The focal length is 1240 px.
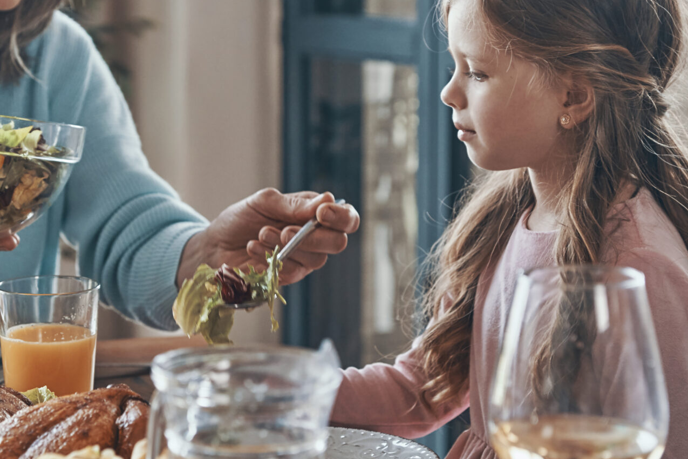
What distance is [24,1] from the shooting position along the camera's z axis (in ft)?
6.49

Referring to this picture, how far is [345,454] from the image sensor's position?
1.12m

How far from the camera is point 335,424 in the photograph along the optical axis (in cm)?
139

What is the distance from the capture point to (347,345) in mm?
3503

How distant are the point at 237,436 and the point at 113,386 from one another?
1.29ft

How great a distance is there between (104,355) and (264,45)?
82.6 inches

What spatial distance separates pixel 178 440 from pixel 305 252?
2.95 feet

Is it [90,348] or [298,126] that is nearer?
[90,348]

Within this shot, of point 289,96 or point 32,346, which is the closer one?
point 32,346

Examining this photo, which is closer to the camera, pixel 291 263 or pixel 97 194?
pixel 291 263

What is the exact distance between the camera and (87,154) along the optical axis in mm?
1987

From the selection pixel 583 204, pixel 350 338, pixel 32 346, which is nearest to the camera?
pixel 32 346

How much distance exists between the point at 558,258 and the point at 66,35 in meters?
1.06

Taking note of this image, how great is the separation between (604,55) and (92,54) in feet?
3.25

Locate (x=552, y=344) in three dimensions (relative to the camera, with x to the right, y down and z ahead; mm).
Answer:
(112, 62, 684)

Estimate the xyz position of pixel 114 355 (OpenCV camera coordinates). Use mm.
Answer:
(-289, 159, 1545)

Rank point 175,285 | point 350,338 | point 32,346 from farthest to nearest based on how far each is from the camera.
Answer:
point 350,338
point 175,285
point 32,346

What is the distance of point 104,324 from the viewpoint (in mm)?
3573

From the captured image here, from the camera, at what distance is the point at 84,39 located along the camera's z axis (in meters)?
2.15

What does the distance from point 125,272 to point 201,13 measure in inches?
66.3

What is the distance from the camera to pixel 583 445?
2.24 ft

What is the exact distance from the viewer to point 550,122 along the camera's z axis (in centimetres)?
151

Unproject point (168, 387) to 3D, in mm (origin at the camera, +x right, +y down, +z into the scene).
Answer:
(-82, 74, 576)
